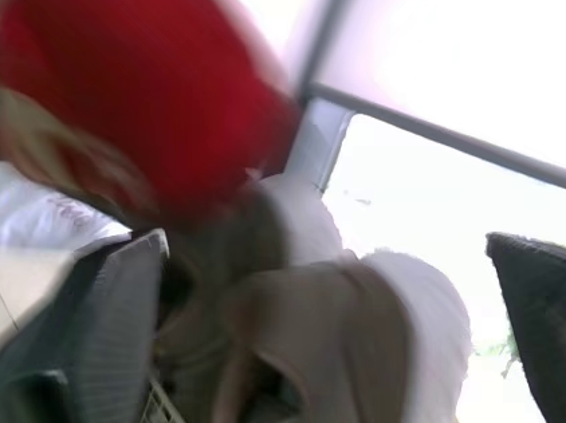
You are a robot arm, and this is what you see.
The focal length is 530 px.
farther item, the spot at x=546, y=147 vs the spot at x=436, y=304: The spot at x=546, y=147.
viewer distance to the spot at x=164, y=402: 282 mm.
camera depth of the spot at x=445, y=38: 931 mm.
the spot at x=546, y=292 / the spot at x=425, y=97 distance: 925 mm.
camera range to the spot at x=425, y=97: 956 mm.
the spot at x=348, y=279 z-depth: 231 mm.
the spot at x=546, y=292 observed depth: 84 mm.
